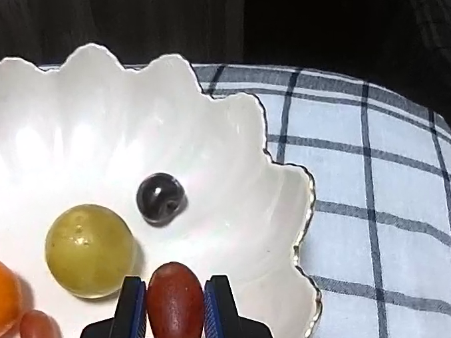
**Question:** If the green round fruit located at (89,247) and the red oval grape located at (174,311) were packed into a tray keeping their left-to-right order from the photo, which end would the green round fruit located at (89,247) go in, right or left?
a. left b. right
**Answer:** a. left

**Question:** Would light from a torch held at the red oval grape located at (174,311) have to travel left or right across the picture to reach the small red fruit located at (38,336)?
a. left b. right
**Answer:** a. left

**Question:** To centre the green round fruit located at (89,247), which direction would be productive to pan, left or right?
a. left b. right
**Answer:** a. left

